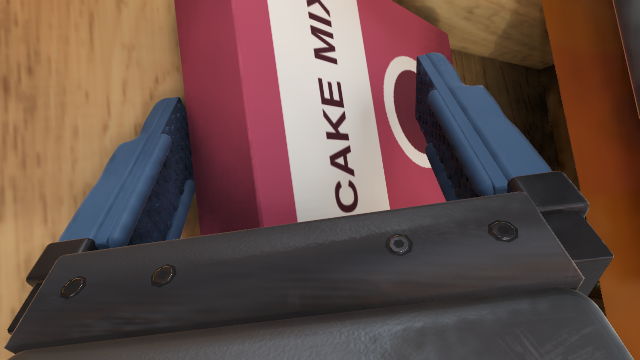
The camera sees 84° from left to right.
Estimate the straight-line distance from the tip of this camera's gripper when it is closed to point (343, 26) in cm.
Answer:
4.1

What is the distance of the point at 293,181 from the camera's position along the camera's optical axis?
12.1 centimetres

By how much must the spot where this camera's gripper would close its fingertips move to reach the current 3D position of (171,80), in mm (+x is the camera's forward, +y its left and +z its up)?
(25, 65, 18)

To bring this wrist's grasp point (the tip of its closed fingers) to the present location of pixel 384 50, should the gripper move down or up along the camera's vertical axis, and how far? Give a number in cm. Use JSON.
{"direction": "up", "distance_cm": 3.4}

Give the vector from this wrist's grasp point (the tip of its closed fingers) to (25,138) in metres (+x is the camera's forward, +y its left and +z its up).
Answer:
(-0.010, 0.108, -0.015)

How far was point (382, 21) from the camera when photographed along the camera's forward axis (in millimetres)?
183

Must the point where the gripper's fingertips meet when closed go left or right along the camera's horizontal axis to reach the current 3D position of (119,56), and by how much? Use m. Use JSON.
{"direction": "left", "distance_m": 0.084}

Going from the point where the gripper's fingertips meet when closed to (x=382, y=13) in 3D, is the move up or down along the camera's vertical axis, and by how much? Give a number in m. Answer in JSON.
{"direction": "up", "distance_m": 0.055}

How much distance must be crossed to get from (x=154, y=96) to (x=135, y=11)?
4.2 cm

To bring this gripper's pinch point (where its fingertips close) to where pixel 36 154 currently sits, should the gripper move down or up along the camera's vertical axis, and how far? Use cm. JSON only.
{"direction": "down", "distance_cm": 2.1}

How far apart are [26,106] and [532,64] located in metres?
0.433

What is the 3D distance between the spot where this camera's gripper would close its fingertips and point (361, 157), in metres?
0.033

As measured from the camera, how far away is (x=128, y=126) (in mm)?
161

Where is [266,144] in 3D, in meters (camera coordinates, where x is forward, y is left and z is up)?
(0.115, 0.017, 0.012)

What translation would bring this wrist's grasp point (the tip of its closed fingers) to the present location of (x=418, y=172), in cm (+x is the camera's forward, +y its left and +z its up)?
(3.3, -5.8, -2.7)

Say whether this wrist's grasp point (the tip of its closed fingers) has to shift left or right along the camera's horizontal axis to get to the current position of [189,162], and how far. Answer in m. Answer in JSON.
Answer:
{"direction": "left", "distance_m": 0.045}

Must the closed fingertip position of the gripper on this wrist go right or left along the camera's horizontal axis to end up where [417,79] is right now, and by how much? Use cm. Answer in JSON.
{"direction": "right", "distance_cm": 4.6}

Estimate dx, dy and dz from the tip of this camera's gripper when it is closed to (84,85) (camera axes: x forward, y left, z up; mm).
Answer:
(4, 94, 10)

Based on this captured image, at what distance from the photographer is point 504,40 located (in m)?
0.312

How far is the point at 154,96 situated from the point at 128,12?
4.1 cm
